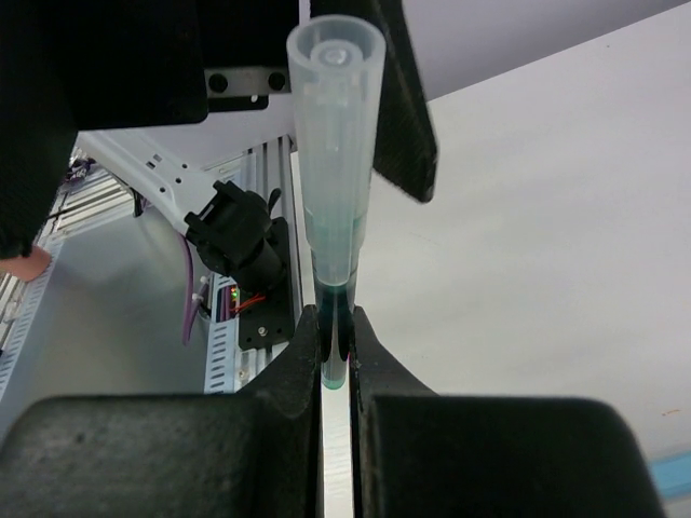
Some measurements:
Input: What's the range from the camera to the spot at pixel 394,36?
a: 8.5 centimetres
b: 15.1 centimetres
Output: a
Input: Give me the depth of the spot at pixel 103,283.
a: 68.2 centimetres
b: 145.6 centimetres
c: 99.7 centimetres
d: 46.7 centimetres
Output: a
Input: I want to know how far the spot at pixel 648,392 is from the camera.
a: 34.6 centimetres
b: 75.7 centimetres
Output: a
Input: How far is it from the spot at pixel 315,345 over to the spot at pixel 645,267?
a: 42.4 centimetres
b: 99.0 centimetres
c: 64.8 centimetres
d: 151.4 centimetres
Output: a
